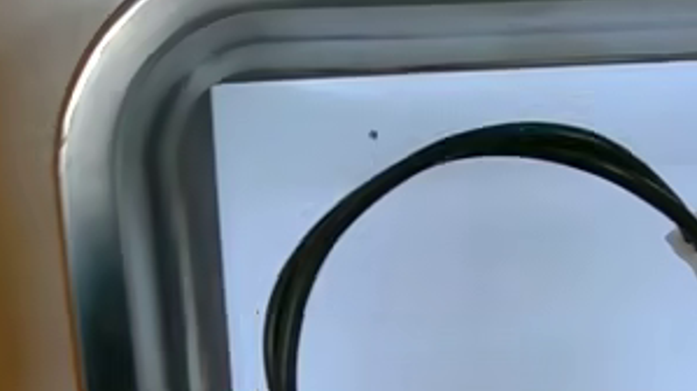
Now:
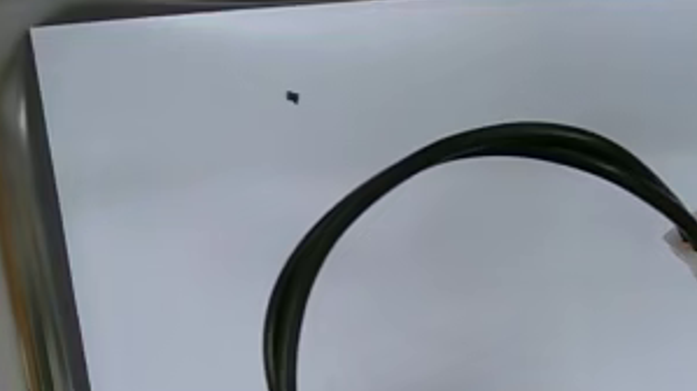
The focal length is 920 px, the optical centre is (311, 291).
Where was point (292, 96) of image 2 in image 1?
[373, 134]
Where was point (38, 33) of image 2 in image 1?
[213, 90]
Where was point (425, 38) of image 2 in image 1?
[459, 98]
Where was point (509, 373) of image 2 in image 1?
[512, 327]
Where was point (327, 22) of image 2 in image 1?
[397, 87]
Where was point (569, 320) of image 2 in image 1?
[553, 290]
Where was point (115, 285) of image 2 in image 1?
[250, 259]
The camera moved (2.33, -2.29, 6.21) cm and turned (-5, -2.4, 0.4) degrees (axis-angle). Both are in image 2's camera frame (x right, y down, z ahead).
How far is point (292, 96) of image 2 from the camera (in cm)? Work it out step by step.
Same point in image 1: (373, 134)
Lens distortion: small
Corrected for the turn = (373, 134) rotated by (5, 2.4, -0.4) degrees = (412, 49)
Shift in x = 412 − 292 = 120 px
Pixels from centre = 412 − 311 = 101 px
Depth = (focal length × move right − pixels from centre × move ahead) ÷ shift = (920 × 2.33 − 101 × 6.21) ÷ 120 = (2143.6 − 627.21) ÷ 120 = 1516.39 ÷ 120 = 12.6 cm
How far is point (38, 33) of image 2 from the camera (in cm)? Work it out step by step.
Same point in image 1: (213, 90)
Lens distortion: small
Corrected for the turn = (213, 90) rotated by (5, 2.4, -0.4) degrees = (248, 5)
Shift in x = 248 − 38 = 210 px
Pixels from centre = 248 − 311 = -63 px
Depth = (focal length × move right − pixels from centre × move ahead) ÷ shift = (920 × 2.33 − (-63) × 6.21) ÷ 210 = (2143.6 − (-391.23)) ÷ 210 = 2534.83 ÷ 210 = 12.1 cm
